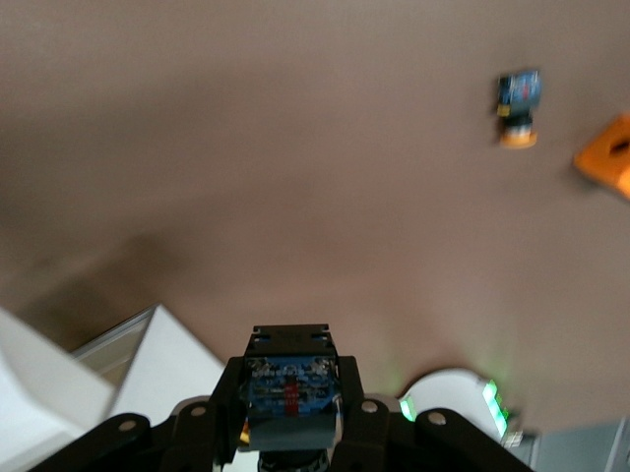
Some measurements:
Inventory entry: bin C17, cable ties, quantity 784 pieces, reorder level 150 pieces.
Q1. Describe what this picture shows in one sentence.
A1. A camera view over a plain brownish surface shows black gripper parts around a small blue and black device at the bottom, a similar small device with an orange end at the upper right, part of an orange object at the right edge, and white objects along the bottom, one with green lights.

Q2. camera to the spot at (x=290, y=160) longer than camera to the spot at (x=252, y=424)? Return a boolean.
A2. True

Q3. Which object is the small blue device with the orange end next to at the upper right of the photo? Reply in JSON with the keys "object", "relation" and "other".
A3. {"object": "small blue device with an orange end", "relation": "next to", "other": "orange object at the right edge"}

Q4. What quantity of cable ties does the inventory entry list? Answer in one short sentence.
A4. The entry lists 784 pieces.

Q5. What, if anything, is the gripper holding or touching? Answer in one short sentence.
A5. It seems to have a small device with a blue patterned side between its black fingers.

